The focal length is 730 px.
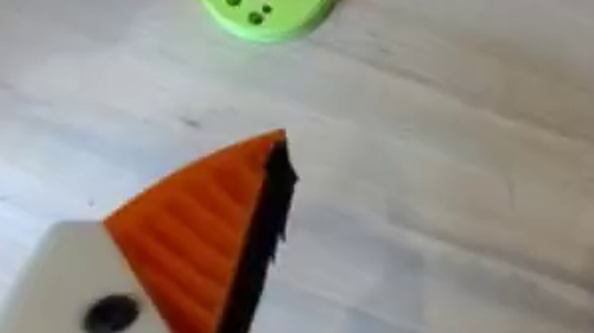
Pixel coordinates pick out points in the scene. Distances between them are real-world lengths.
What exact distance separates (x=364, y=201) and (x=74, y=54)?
21.1 centimetres

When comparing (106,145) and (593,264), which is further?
(106,145)

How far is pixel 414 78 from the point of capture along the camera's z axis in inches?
18.49

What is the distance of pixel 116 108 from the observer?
492 mm

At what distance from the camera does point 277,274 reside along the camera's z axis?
45.7 centimetres

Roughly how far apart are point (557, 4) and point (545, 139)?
0.096 m

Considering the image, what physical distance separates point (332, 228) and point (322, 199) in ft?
0.065

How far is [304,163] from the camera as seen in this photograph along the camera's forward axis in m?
0.469

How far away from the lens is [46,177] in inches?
19.24

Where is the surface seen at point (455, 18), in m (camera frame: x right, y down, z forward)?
(0.106, -0.099, 0.474)

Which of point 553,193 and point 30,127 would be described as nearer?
point 553,193

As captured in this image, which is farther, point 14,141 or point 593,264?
point 14,141

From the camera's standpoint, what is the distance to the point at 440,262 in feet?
1.456

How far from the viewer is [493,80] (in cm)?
46.2

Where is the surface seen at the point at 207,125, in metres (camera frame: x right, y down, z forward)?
(-0.055, -0.026, 0.482)

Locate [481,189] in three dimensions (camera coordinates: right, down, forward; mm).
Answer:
(116, 15, 449)

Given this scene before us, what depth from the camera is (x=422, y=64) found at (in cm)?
47.1

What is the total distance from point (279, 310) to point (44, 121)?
19.1 cm

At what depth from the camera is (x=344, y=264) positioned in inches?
17.79

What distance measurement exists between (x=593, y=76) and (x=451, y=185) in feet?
0.394

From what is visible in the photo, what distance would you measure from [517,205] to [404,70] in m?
0.115
